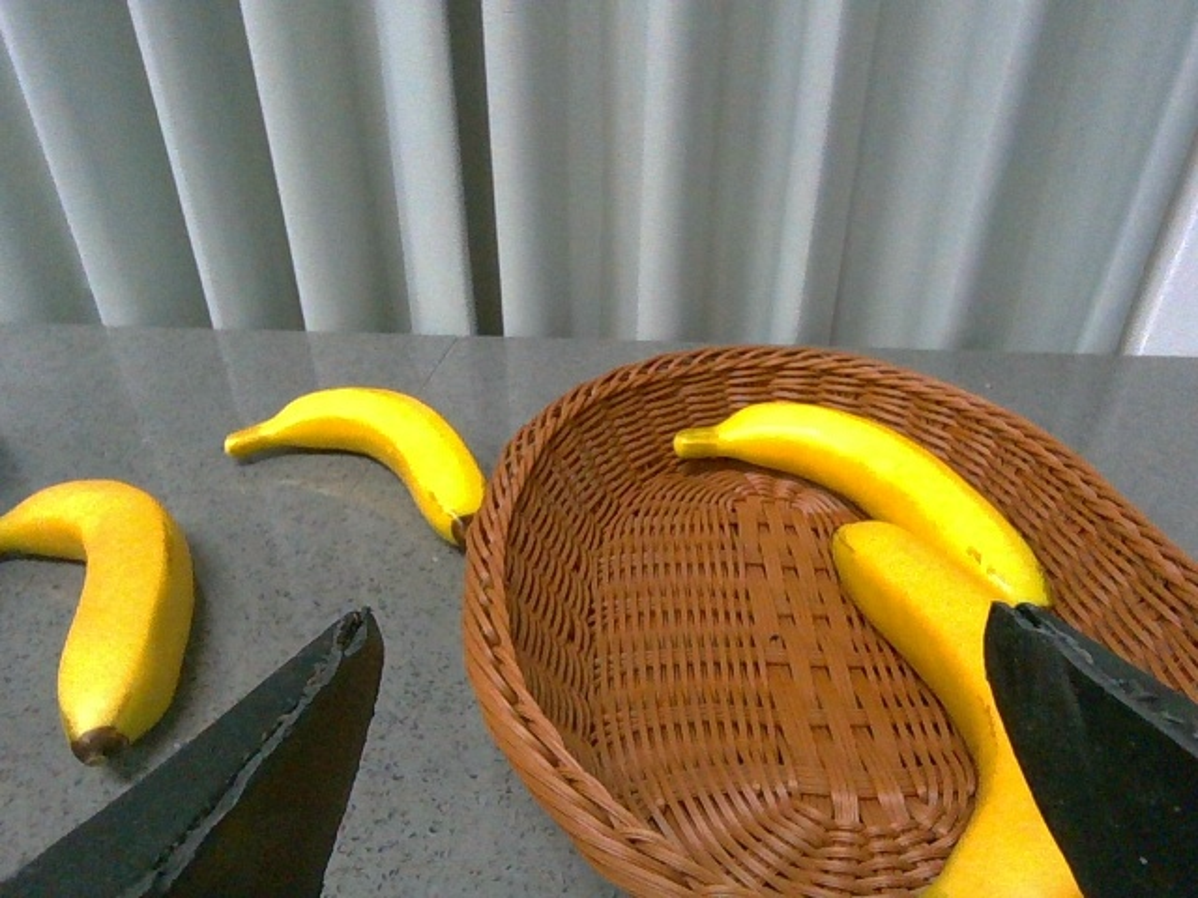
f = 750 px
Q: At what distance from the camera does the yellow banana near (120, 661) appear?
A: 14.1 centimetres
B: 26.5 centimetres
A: B
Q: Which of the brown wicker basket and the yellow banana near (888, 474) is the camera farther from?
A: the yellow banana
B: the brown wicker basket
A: A
